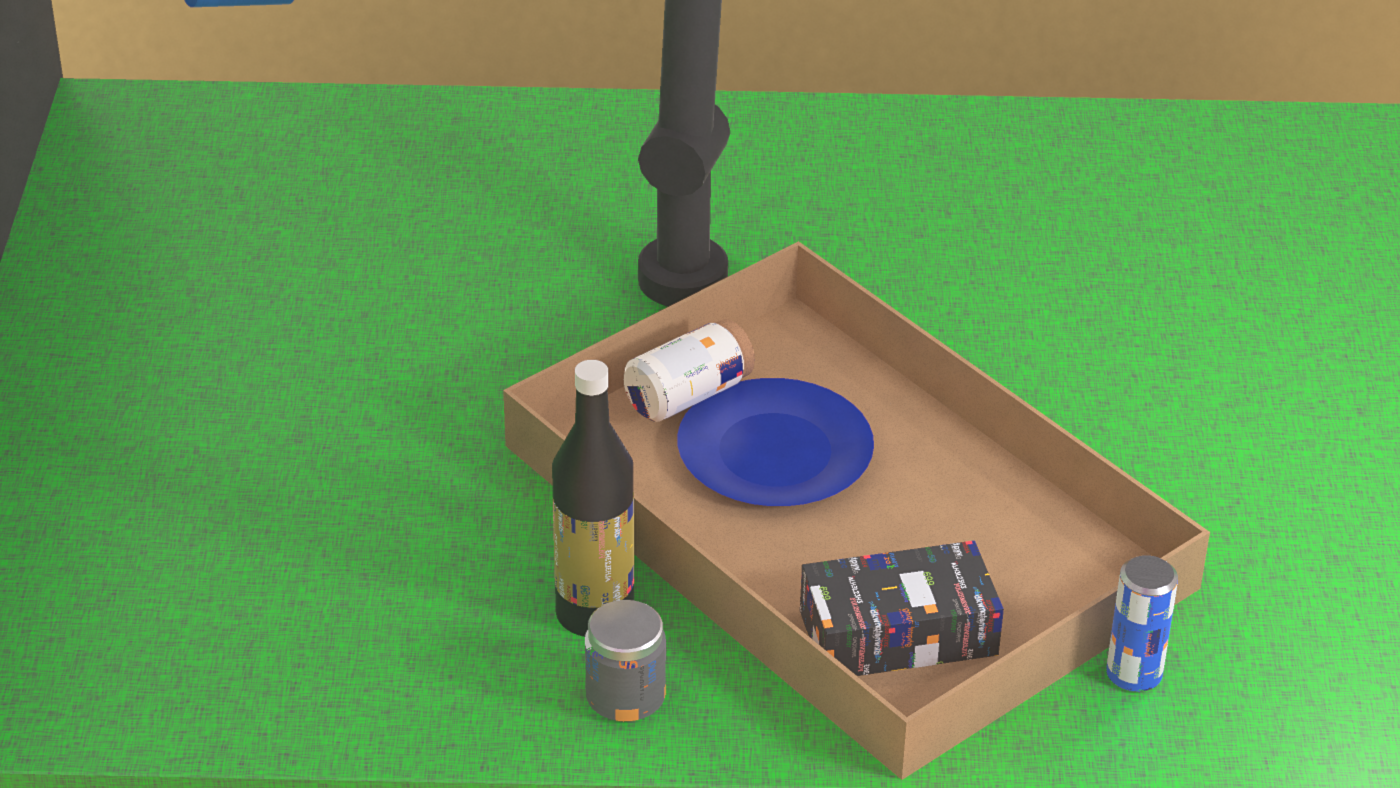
<question>Next, the distance between the jar near 688,369 and the can near 1141,623. No need to be exact. Write numbers in words.</question>
<answer>two feet</answer>
<question>Next, the distance between the point at 279,343 and the point at 867,507. No need to be exact. Write numbers in words.</question>
<answer>two feet</answer>
<question>Next, the distance between the plate near 776,442 and the point at 1301,595. No need to be exact. Write numbers in words.</question>
<answer>two feet</answer>
<question>Next, the distance between the point at 876,709 and the bottle near 592,507. No need to be exact. Write numbers in words.</question>
<answer>one foot</answer>
<question>Next, the distance between the point at 645,476 and the point at 931,452. No need to be exact. Write numbers in words.</question>
<answer>one foot</answer>
<question>Can you tell how far the plate near 776,442 is from the camera? No need to be exact. Write numbers in words.</question>
<answer>ten feet</answer>
<question>How far from the camera would you say the jar near 688,369 is? No need to be exact. Write numbers in words.</question>
<answer>ten feet</answer>
